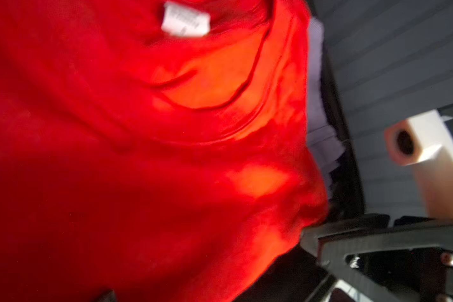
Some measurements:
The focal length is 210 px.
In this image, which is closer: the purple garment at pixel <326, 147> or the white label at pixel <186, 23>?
I'd say the white label.
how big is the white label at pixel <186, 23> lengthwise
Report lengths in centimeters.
2.9 centimeters, roughly.
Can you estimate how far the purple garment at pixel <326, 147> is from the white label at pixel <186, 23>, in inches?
roughly 7.3 inches
